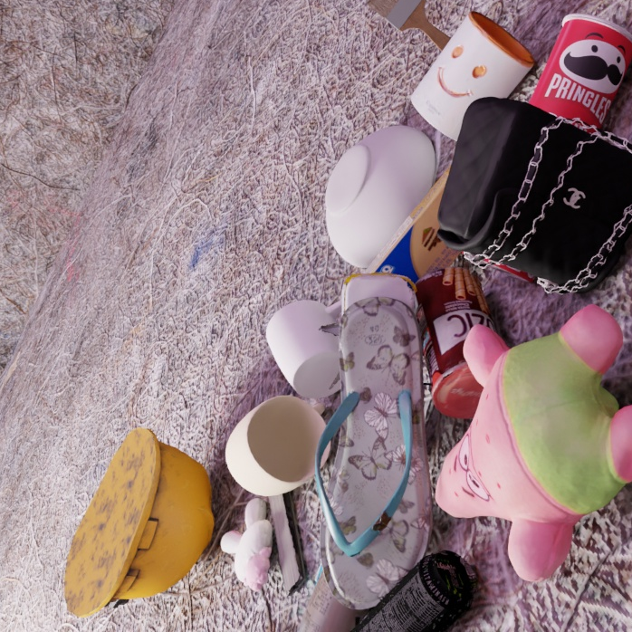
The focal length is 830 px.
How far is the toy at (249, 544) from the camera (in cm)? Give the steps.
Edge pixels: (259, 497), (244, 585)
Actual span ≈ 10.1 cm
Span in pixels = √((259 - 244)² + (585 - 497)²) = 89 px
Distance from the camera = focal length × actual span / span in pixels = 830 × 10.1 / 89 = 94.2 cm
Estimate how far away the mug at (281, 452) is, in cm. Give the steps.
Edge pixels: (278, 395), (277, 495)
Actual span ≈ 11.0 cm
Span in pixels = √((278 - 277)² + (495 - 395)²) = 100 px
Distance from the camera = focal length × actual span / span in pixels = 830 × 11.0 / 100 = 91.3 cm
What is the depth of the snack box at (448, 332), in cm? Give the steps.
Edge pixels: (449, 266), (470, 419)
Actual span ≈ 13.4 cm
Span in pixels = √((470 - 449)² + (419 - 266)²) = 154 px
Distance from the camera = focal length × actual span / span in pixels = 830 × 13.4 / 154 = 72.2 cm
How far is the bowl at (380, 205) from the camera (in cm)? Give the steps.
Edge pixels: (424, 133), (334, 249)
Actual span ≈ 17.2 cm
Span in pixels = √((424 - 334)² + (249 - 133)²) = 147 px
Distance from the camera = focal length × actual span / span in pixels = 830 × 17.2 / 147 = 97.1 cm
